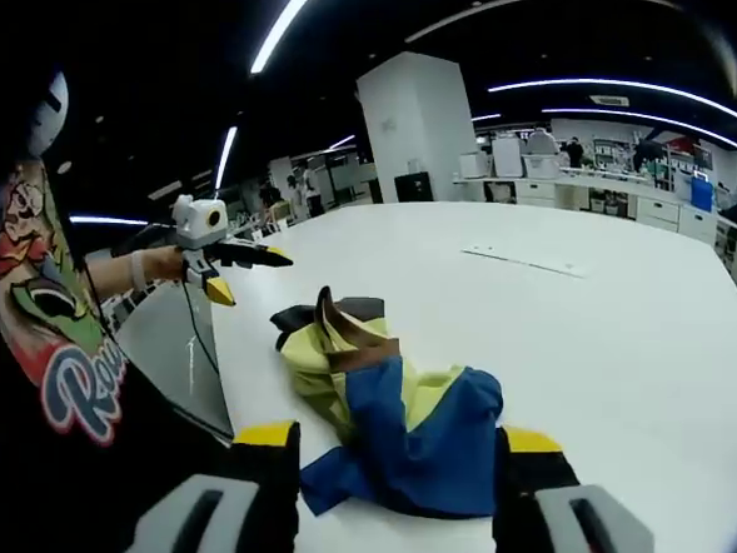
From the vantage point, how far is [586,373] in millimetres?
194

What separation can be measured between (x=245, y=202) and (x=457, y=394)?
6062mm

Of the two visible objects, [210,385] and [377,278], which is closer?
[210,385]

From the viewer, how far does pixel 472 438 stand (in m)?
0.17

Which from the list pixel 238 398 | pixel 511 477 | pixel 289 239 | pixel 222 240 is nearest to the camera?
pixel 511 477

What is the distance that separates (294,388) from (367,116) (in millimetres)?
3665

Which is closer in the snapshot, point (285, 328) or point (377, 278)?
point (285, 328)

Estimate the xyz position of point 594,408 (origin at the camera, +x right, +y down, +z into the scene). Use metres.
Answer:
(0.210, 0.118, 0.154)

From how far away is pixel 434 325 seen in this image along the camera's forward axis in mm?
353

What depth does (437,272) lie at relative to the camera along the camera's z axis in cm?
52.0

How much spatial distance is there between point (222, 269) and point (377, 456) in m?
1.26

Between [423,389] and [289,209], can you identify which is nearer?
[423,389]

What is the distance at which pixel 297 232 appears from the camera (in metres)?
1.52

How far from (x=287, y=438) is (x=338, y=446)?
0.16 m

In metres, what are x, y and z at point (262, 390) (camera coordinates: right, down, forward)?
(-0.146, 0.149, 0.310)

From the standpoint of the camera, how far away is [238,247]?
375mm

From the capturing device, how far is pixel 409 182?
2783mm

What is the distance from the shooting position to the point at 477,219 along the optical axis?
855mm

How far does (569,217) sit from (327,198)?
528.9cm

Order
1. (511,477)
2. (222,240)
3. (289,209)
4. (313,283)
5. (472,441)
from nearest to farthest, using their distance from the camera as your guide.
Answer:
1. (511,477)
2. (472,441)
3. (222,240)
4. (313,283)
5. (289,209)

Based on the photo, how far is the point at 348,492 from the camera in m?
0.16

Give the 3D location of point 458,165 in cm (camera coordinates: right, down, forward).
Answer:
(106.2, -138.1, 289.4)

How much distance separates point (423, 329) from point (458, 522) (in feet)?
0.84
